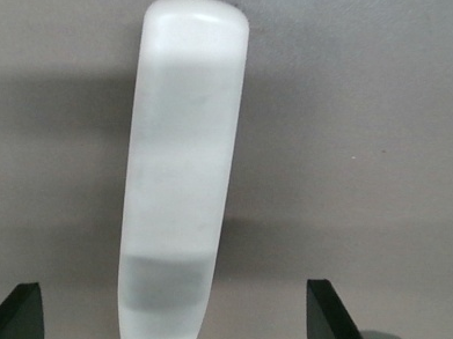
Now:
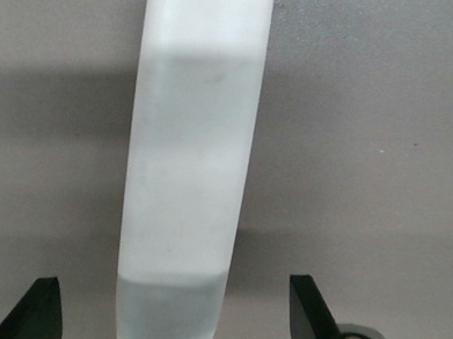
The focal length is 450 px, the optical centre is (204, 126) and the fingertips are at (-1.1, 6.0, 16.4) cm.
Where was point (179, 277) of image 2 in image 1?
[172, 260]
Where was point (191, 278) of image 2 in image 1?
[182, 261]
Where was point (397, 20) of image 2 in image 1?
[365, 41]
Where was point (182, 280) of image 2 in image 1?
[175, 263]
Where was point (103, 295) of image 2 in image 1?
[106, 279]
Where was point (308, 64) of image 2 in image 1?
[287, 81]
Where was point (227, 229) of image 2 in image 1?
[214, 226]
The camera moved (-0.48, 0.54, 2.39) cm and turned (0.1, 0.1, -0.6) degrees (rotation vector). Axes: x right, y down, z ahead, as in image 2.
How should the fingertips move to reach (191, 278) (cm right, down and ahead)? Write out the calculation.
Match in image 1: (182, 261)
Lens distortion: small, but there's too little parallax to triangulate reliably
Depth ≈ 14.6 cm
Right of the camera = (x - centre x) · depth / focal length = (191 - 204) · 14.6 / 450 = -0.4 cm
Down from the camera = (y - centre y) · depth / focal length = (278 - 126) · 14.6 / 450 = 4.9 cm
Offset = (right, down, depth) - fingertips = (-0.4, 4.9, 14.6) - (-1.1, 6.0, 16.4) = (0.7, -1.1, -1.8) cm
Would closing now pinch that exact spot? maybe
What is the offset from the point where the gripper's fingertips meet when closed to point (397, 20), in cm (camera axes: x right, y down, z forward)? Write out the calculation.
Match in image 1: (365, 41)
Lens distortion: small
With the camera's turn undone = (365, 41) rotated by (-0.1, -0.1, 0.6) degrees = (365, 44)
Disparity in x = 365 - 397 = -32 px
Pixels from centre = 365 - 204 = 161 px
Depth = (focal length · move right - pixels from centre · move ahead) / disparity = (450 · (-0.48) - 161 · 2.39) / (-32) = (-216 - 384.79) / (-32) = -600.79 / (-32) = 18.8 cm
Right of the camera = (x - centre x) · depth / focal length = (397 - 204) · 18.8 / 450 = 8.1 cm
Down from the camera = (y - centre y) · depth / focal length = (20 - 126) · 18.8 / 450 = -4.4 cm
Offset = (right, down, depth) - fingertips = (8.1, -4.4, 18.8) - (-1.1, 6.0, 16.4) = (9.2, -10.4, 2.4) cm
Would closing now pinch that exact spot? no
